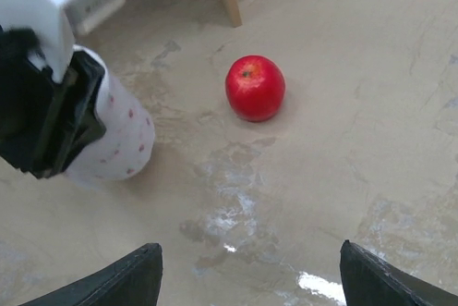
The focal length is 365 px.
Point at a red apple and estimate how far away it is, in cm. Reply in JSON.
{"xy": [255, 87], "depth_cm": 43.8}
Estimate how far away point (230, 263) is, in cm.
42.8
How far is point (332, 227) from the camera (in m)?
0.42
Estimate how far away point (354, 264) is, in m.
0.13
